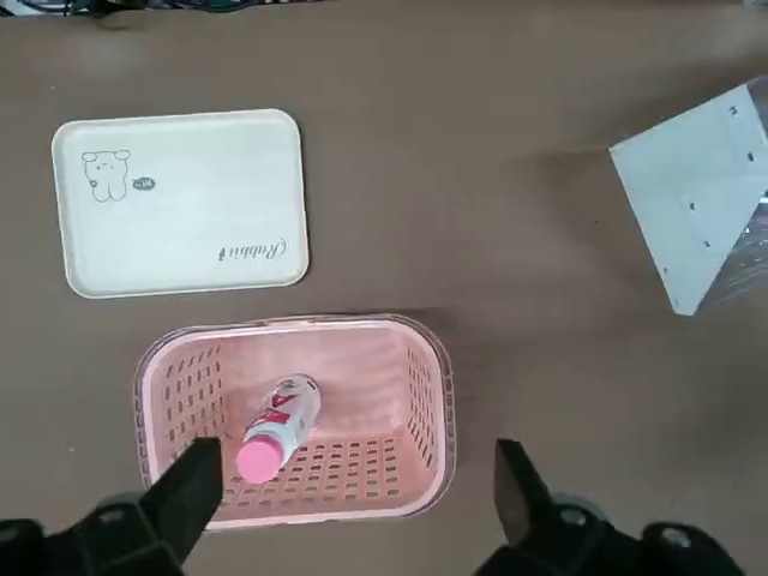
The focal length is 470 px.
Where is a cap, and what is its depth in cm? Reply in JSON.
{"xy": [259, 456], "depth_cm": 40.7}
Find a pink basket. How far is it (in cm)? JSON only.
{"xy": [377, 459], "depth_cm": 55.0}
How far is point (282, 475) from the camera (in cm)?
52.8
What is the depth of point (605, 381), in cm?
62.0
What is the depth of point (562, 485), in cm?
62.8
